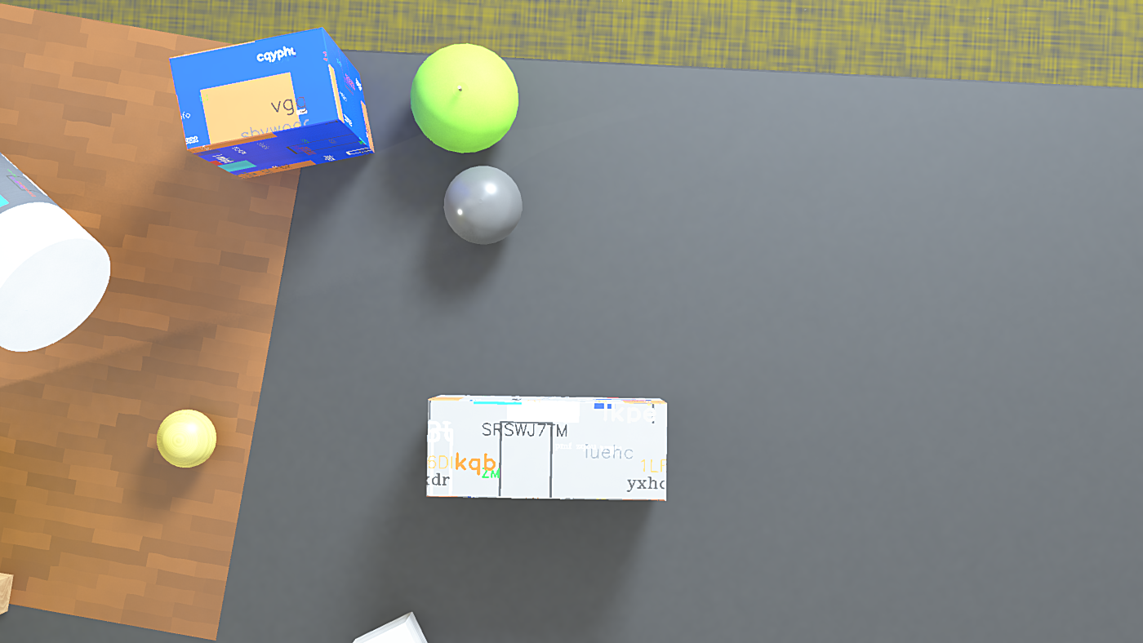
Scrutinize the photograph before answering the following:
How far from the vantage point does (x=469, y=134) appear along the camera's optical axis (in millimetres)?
1057

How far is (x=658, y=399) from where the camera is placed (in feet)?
3.591

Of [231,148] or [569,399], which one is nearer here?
[231,148]

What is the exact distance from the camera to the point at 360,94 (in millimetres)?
1100

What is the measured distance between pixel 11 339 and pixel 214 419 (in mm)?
211

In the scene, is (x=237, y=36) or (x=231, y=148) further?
(x=237, y=36)

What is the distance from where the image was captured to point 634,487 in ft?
3.332

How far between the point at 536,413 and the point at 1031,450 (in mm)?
384

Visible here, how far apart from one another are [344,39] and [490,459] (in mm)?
1001

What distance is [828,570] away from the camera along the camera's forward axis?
1110mm

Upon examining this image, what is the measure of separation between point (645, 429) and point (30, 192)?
17.03 inches

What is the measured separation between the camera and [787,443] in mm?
1112

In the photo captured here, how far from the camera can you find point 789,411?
3.651 feet

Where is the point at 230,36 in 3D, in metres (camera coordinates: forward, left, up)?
(1.878, 0.434, 0.363)

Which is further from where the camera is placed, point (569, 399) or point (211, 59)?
point (569, 399)

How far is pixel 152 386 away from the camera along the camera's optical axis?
1.115 meters

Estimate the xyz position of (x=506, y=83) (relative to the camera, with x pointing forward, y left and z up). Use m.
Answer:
(1.060, 0.047, 0.171)
